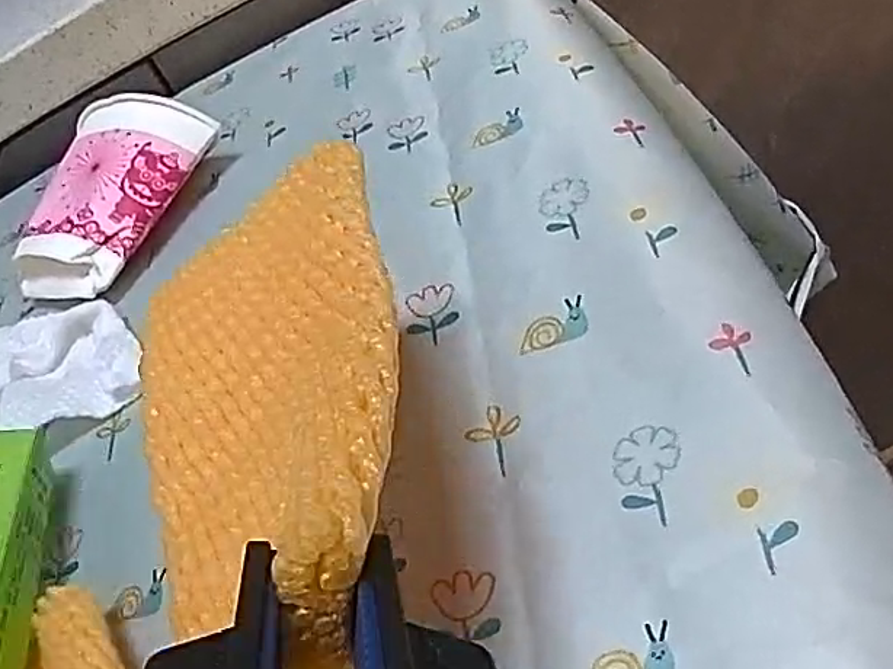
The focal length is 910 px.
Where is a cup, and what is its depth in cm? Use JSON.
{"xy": [130, 156], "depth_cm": 36.0}
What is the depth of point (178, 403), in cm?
17.8
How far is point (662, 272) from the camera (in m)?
0.226
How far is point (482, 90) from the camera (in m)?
0.325
